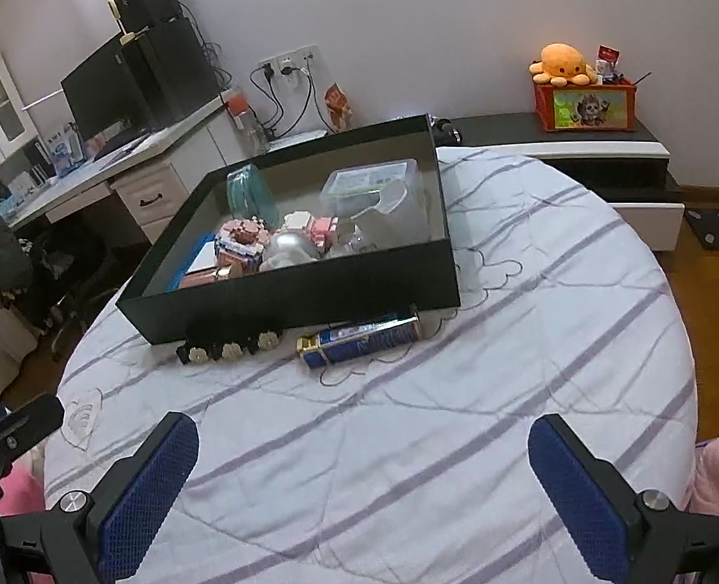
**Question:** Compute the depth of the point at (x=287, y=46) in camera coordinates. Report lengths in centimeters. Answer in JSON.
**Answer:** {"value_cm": 125.7}

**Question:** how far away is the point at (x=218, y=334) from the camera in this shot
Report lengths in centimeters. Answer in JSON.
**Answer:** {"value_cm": 30.5}

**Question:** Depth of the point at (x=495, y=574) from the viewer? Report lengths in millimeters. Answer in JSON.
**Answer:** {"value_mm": 133}

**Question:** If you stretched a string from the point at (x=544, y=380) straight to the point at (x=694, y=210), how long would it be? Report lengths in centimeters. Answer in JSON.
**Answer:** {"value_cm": 165.6}

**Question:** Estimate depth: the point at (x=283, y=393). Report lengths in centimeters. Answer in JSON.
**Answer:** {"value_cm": 24.9}

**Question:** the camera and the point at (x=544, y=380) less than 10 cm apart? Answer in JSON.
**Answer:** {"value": false}

